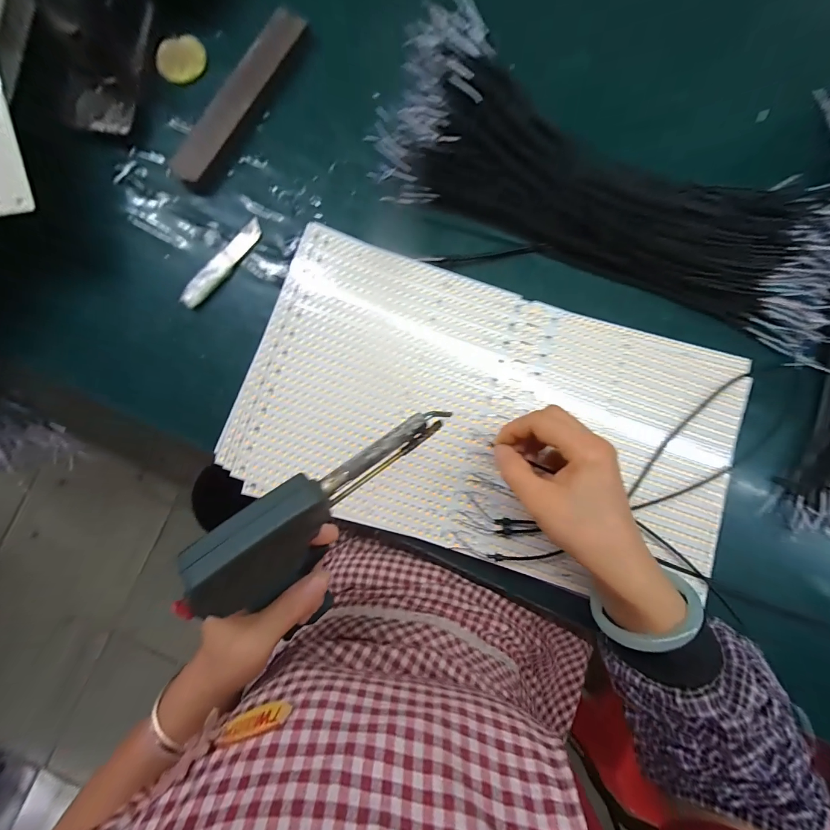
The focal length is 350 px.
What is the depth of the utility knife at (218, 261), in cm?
34.3
